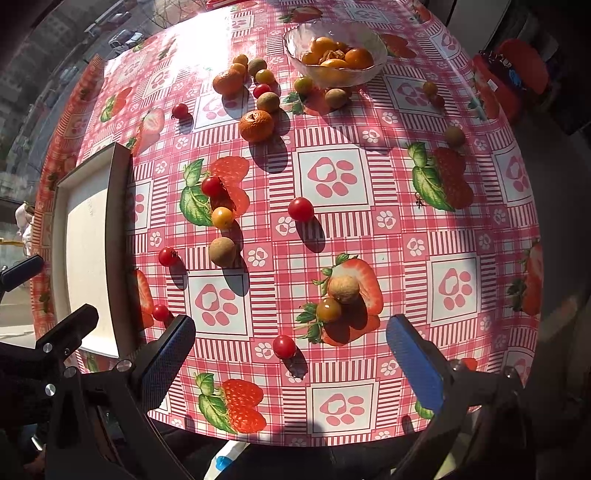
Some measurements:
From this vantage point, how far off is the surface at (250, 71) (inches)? 8.8 in
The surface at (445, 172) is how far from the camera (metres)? 0.199 m
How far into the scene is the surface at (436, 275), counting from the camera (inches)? 7.7 in
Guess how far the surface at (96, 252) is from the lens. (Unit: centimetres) 24.5 cm
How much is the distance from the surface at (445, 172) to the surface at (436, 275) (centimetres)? 11.5 cm
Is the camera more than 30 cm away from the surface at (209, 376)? No
